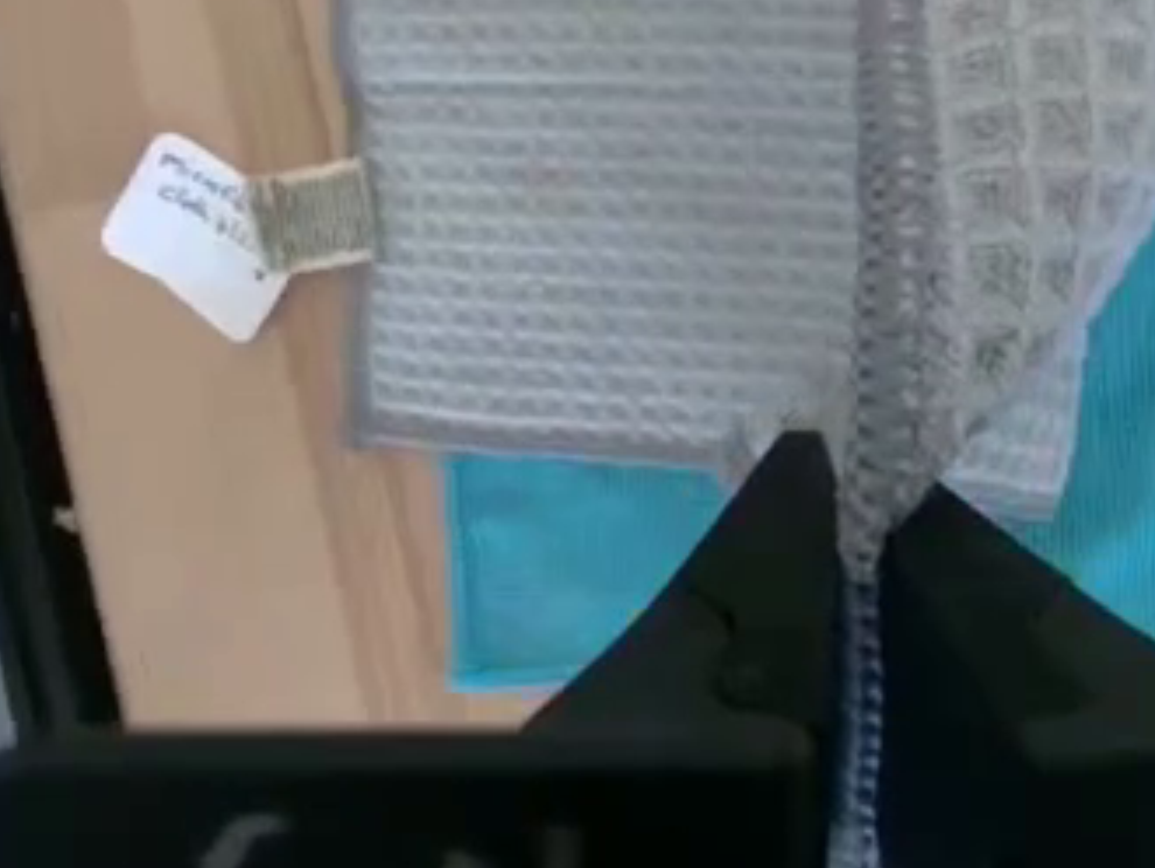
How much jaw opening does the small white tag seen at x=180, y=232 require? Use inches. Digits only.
1.3
